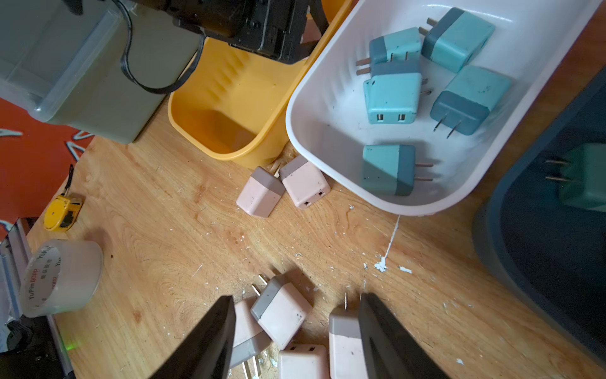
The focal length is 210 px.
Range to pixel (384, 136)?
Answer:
9.1 inches
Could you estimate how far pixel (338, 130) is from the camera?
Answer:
9.9 inches
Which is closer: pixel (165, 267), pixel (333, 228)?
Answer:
pixel (333, 228)
